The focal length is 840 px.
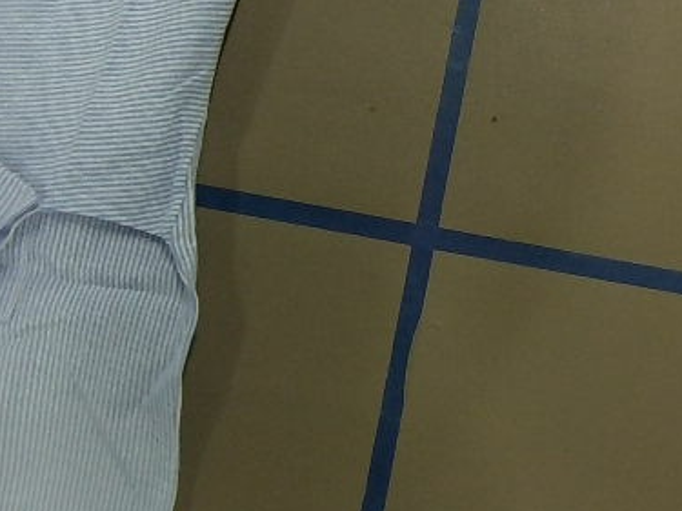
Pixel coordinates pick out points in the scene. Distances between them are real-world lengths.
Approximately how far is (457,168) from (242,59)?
107 millimetres

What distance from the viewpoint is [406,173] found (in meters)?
0.371

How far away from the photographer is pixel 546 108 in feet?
1.198

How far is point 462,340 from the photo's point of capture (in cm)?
36.8

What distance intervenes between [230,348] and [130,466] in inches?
2.52

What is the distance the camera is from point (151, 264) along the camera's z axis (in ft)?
1.222

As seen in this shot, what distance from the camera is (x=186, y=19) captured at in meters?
0.371

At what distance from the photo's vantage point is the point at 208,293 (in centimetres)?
37.9

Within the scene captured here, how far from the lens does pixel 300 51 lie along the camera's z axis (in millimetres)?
375

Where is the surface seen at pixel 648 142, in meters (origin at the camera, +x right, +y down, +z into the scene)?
(0.136, -0.050, 0.361)

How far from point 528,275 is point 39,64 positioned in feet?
0.768

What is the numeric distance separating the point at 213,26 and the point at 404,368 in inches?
6.71

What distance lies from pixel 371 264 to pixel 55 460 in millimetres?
158

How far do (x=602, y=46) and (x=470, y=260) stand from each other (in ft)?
0.372

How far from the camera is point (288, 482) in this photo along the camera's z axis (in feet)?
1.229

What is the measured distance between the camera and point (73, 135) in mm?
377

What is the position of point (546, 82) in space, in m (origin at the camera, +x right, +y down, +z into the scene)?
(0.091, -0.077, 0.365)

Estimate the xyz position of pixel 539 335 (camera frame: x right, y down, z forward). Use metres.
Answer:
(0.087, 0.035, 0.365)
